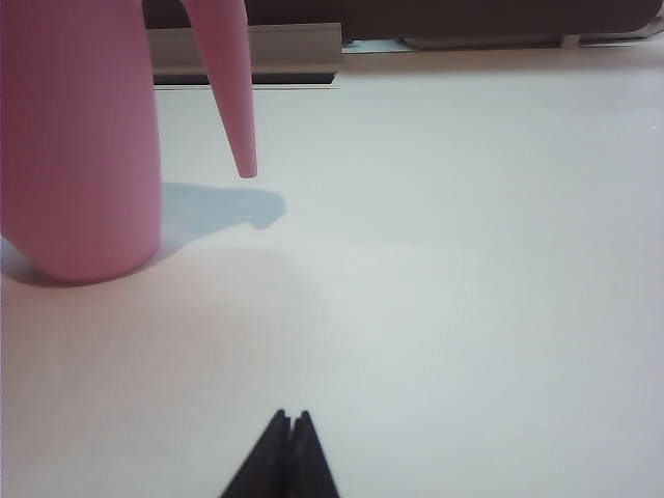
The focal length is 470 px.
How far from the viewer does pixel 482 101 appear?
544 millimetres

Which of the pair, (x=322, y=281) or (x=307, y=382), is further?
(x=322, y=281)

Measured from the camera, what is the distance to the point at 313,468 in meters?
0.080

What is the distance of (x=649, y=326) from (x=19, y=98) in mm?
352

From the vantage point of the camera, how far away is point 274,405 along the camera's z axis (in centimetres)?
24.0

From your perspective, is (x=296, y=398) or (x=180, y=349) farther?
(x=180, y=349)

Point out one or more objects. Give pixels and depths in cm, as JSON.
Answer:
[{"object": "watering can", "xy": [78, 135], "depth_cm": 25.8}]

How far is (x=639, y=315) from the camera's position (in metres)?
0.270

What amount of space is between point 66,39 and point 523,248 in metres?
0.295

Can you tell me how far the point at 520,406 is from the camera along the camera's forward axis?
0.230 meters

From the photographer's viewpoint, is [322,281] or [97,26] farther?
[322,281]

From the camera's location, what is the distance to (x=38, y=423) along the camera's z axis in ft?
0.791

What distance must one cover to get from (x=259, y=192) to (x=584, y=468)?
309 mm

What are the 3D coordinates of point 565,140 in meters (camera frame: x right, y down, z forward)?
(0.216, -0.102, 0.450)

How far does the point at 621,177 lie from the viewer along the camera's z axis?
390mm

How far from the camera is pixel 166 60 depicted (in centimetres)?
75.3

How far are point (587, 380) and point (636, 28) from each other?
2.043 ft

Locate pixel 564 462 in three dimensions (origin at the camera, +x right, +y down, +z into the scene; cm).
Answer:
(9.9, 9.4, 20.7)
